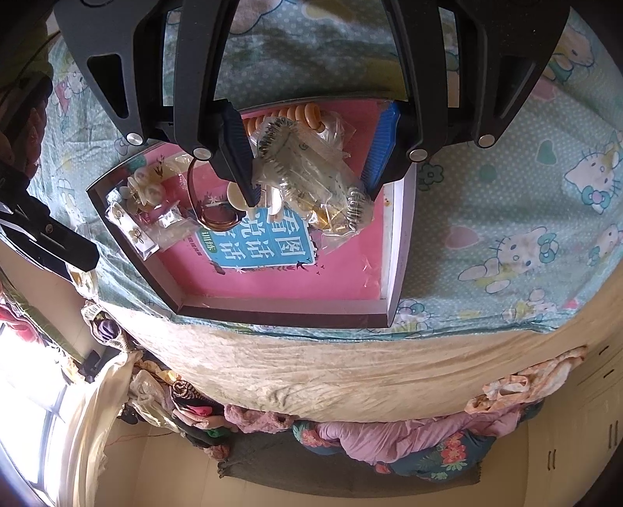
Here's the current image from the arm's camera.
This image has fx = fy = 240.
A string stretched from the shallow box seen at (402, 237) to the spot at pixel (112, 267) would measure 46.2 centimetres.
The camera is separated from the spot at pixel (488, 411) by 60.6 centimetres.
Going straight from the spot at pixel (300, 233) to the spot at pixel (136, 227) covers 16.8 centimetres.
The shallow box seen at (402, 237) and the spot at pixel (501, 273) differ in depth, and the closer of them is the shallow box seen at (402, 237).
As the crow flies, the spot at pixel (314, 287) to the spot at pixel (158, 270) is 21.7 centimetres.
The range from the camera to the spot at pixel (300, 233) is 21.8 centimetres.
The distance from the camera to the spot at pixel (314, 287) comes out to 27.3 centimetres.
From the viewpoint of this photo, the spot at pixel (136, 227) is 19.3 centimetres away.
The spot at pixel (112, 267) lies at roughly 32.8 centimetres from the camera.
